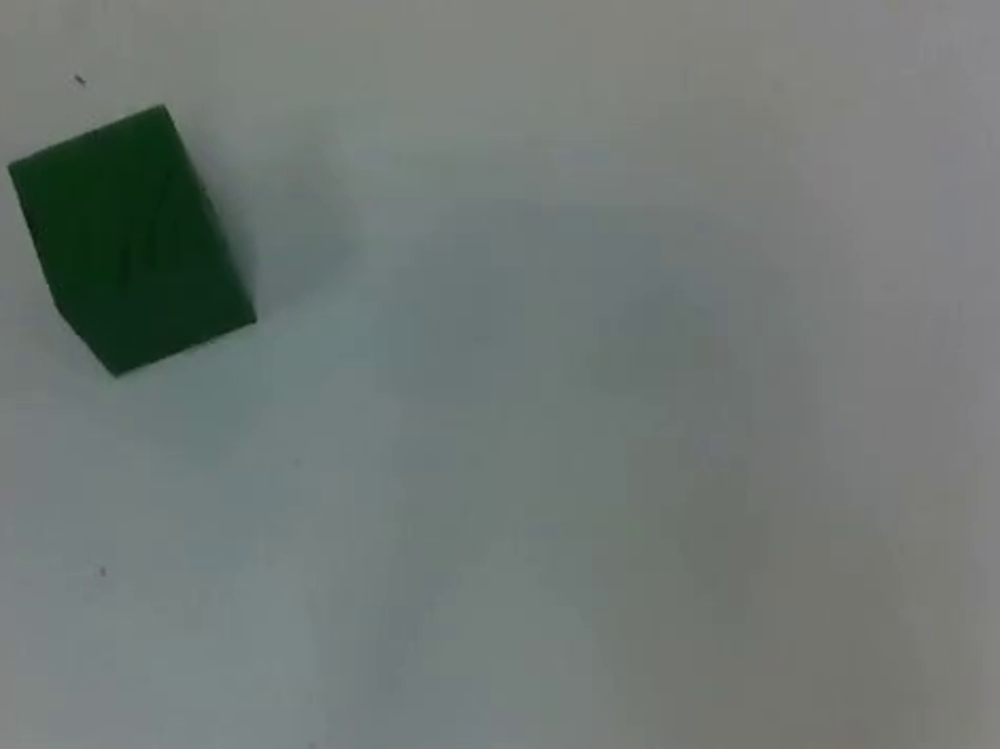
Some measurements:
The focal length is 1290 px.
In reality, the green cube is 5.0 cm wide.
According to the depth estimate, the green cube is 36.2 cm from the camera.
